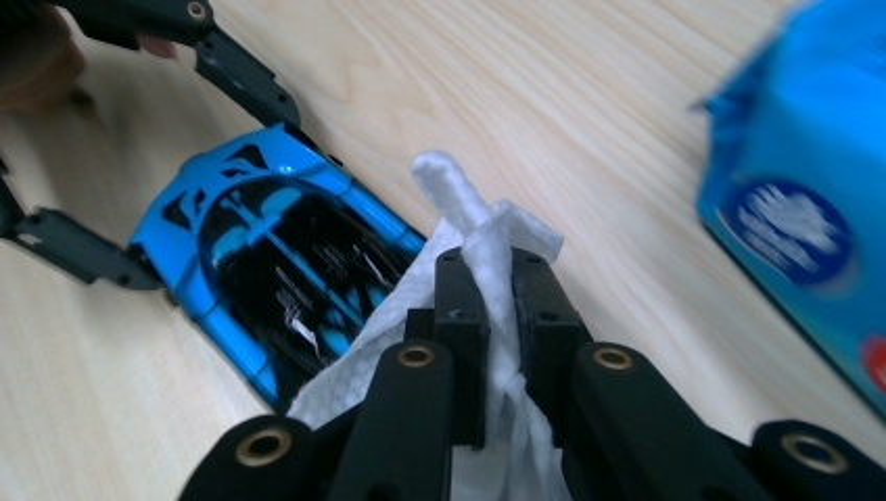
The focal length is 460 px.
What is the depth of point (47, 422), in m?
0.145
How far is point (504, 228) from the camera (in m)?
0.098
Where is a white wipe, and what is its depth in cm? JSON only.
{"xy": [513, 470], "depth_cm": 7.8}
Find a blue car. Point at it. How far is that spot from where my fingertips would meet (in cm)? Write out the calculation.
Where the fingertips would meet: at (477, 285), depth: about 11.2 cm
Blue car: at (278, 249), depth: about 13.5 cm
Ahead = object depth - fingertip depth = 13.5 - 11.2 = 2.3 cm
Right of the fingertips: about -5.7 cm
Down from the fingertips: about -0.9 cm
Straight-line distance = sqrt(ahead^2 + right^2 + down^2) = sqrt(2.3^2 + (-5.7)^2 + (-0.9)^2) = 6.2 cm
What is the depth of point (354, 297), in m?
0.119
